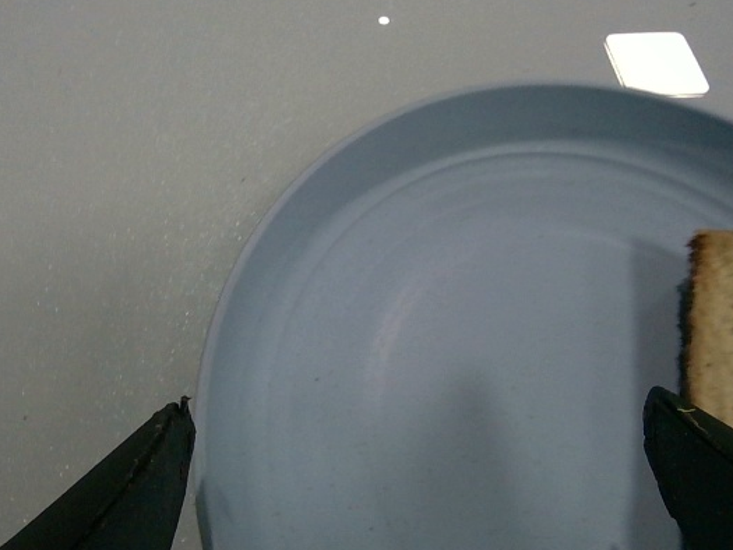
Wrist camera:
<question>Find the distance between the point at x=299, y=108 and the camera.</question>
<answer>Depth: 204mm.</answer>
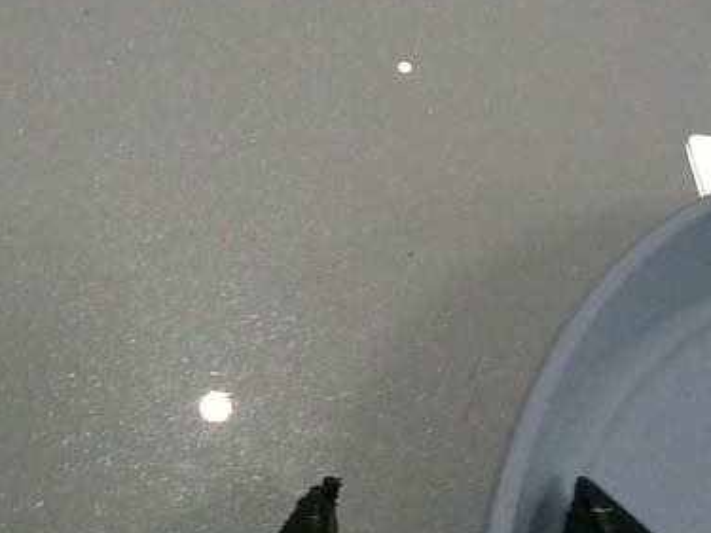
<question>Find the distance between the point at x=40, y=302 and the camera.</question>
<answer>Depth: 129mm.</answer>
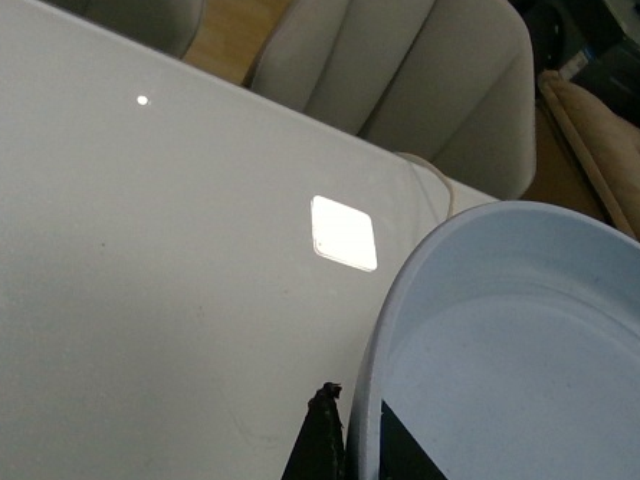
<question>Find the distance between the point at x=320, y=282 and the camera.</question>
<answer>Depth: 530mm.</answer>
